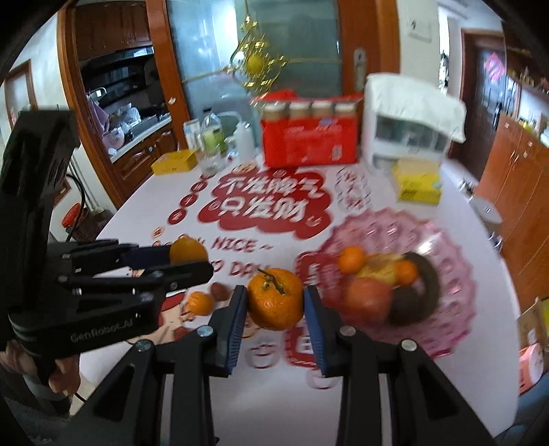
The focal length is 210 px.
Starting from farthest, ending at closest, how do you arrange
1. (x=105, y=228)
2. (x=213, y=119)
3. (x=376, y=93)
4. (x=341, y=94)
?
(x=213, y=119) > (x=341, y=94) > (x=105, y=228) > (x=376, y=93)

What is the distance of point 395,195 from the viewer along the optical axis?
0.474 m

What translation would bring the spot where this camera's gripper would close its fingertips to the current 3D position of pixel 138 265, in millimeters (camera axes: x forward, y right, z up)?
(6, -106, 14)

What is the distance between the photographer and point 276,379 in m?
0.239

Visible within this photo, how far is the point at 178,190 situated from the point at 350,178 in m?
0.512

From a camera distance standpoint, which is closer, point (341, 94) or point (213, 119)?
point (341, 94)

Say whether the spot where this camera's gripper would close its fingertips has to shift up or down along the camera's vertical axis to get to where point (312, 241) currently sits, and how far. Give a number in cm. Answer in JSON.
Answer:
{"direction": "up", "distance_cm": 2.6}

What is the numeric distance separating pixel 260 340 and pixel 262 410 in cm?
10.9

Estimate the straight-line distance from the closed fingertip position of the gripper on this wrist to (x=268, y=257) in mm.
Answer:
257

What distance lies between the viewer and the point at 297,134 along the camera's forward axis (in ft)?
1.718

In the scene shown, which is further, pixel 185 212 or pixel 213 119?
pixel 213 119

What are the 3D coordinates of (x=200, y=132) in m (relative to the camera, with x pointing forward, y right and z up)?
(0.663, -0.273, 0.378)

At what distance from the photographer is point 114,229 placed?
20.13 inches

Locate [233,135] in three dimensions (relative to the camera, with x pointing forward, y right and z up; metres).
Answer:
(0.684, -0.152, 0.365)

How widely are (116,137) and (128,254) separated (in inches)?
62.33

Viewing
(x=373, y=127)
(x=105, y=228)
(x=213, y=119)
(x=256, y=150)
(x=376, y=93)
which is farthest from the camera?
(x=256, y=150)

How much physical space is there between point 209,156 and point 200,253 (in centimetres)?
56.1

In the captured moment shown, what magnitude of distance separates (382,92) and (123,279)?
566 mm

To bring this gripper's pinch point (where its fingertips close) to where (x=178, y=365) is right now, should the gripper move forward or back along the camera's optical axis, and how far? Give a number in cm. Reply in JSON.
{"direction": "back", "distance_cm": 7.5}

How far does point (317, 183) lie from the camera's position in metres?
0.537

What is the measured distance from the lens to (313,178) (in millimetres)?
556

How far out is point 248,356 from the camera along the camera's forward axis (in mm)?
265

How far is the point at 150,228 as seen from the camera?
485 millimetres

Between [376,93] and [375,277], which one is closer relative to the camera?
[375,277]

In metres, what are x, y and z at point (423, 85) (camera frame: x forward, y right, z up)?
(0.335, 0.387, 0.393)

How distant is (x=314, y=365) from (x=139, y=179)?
1705 mm

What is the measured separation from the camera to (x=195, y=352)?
62 millimetres
